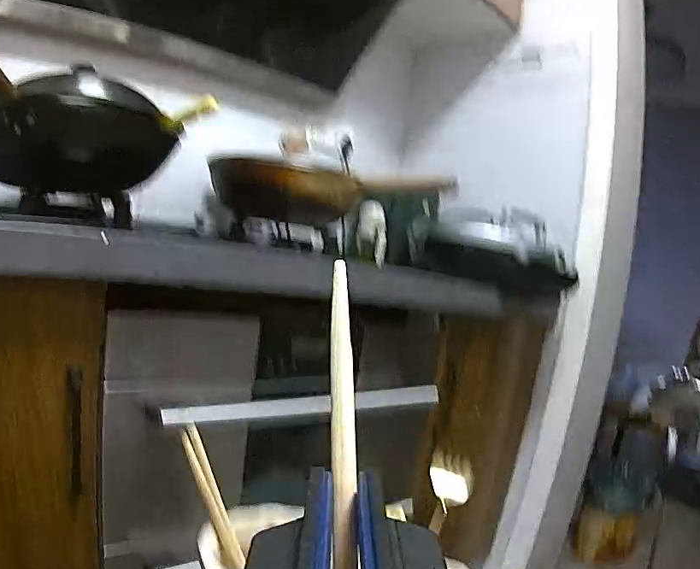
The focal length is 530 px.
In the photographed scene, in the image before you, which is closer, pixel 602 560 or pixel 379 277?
pixel 379 277

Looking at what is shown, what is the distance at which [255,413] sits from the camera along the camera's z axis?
60.6 centimetres

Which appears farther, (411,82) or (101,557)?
(411,82)

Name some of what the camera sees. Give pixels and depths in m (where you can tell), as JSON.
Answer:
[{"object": "white ceramic holder", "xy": [261, 525]}, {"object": "long wooden chopstick", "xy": [340, 363], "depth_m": 0.149}]

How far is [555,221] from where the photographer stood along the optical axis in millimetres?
1228

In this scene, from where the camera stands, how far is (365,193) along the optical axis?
1019 mm

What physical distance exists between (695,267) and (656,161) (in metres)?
0.81

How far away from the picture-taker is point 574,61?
119.8 centimetres

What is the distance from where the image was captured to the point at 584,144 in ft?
3.88

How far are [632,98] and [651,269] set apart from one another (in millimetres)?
2435

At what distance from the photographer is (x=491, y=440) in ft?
3.66

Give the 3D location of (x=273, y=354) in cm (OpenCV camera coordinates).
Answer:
(-9.8, 8.9, 67.3)

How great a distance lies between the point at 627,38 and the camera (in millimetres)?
1183

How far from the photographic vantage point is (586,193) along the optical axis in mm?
1168

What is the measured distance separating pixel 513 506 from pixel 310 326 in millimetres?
854

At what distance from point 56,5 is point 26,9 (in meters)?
0.06

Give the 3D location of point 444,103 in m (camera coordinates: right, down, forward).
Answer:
(0.282, -0.548, 1.505)

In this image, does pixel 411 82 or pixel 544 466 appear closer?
pixel 544 466
